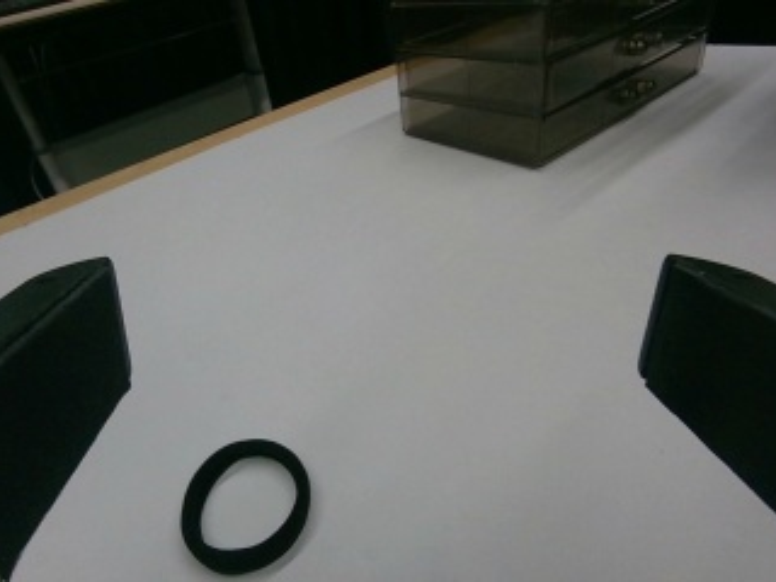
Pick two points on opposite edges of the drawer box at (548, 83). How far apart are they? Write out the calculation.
Actual size ≈ 23.4 cm
Endpoints: (398, 83), (677, 83)
Apparent size = 677 − 398 = 279 px
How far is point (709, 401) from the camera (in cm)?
8.0
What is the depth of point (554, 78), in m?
0.329
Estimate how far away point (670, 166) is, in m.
0.340
